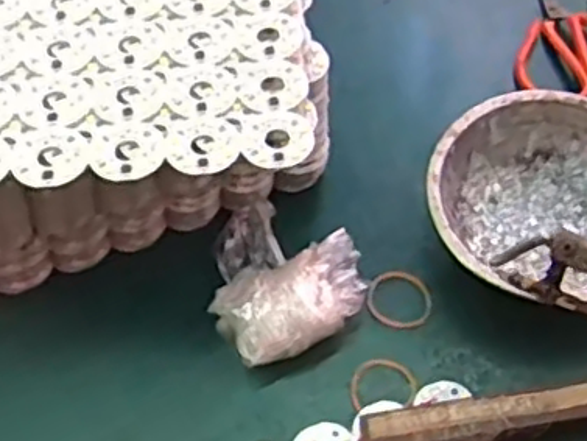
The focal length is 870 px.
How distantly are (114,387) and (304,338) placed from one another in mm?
97

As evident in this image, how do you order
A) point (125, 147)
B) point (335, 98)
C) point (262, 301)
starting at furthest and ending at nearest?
1. point (335, 98)
2. point (262, 301)
3. point (125, 147)

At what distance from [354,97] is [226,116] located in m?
0.170

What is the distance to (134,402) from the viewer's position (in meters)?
0.428

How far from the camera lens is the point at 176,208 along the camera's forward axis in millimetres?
469

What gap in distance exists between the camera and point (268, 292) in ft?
1.389

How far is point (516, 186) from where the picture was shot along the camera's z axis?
476 millimetres

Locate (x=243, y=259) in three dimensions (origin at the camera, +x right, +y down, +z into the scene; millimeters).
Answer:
(-25, 21, 465)

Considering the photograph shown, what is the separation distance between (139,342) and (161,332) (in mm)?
12

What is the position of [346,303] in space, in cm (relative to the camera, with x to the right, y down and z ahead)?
(2.6, 4.1, 43.0)

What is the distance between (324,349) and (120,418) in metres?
0.103

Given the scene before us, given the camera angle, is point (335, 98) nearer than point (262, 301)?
No

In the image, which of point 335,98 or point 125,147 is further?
point 335,98

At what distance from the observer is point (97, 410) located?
0.427 m

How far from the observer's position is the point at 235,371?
0.434 m

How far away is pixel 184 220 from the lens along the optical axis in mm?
482

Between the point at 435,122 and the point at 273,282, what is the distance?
0.154m

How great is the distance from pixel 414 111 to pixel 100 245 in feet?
0.644

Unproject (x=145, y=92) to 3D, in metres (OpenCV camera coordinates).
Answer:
(-0.063, -0.054, 0.398)

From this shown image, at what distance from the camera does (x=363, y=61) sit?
563 mm

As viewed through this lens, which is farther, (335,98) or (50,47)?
(335,98)

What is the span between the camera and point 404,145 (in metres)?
0.508

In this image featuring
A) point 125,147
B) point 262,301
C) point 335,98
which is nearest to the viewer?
point 125,147
